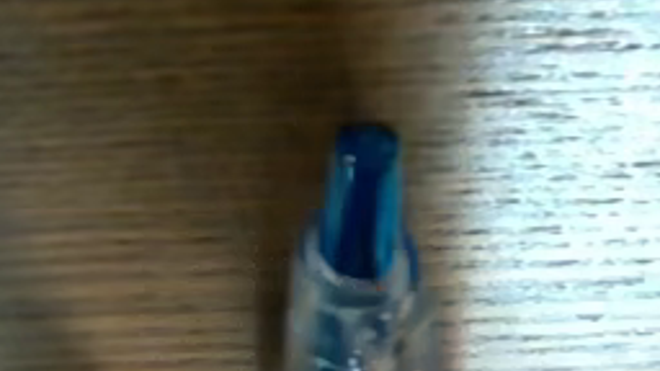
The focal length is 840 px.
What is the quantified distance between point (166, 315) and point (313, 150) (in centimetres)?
2.4

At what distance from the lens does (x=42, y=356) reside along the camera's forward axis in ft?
0.274

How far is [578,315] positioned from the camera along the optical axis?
0.270ft

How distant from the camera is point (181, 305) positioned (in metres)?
0.080

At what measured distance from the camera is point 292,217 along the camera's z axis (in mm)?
73

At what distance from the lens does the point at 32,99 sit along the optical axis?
0.065 metres

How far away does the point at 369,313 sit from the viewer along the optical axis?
0.231 feet

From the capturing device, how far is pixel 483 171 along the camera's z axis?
0.232 feet

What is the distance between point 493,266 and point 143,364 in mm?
36

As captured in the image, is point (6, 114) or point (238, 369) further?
point (238, 369)

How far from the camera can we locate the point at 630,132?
0.226ft

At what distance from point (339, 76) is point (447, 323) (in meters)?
0.030

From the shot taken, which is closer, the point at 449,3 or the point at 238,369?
the point at 449,3

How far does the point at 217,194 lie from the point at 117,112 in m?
0.011

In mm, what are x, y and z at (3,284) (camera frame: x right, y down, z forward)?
(-31, 9, 77)

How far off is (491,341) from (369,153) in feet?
0.094

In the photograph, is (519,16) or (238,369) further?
(238,369)

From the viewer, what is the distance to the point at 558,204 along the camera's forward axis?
74 mm

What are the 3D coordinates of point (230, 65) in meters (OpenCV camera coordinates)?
(-0.008, -0.009, 0.064)

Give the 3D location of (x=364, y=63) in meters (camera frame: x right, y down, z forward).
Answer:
(0.003, -0.009, 0.064)
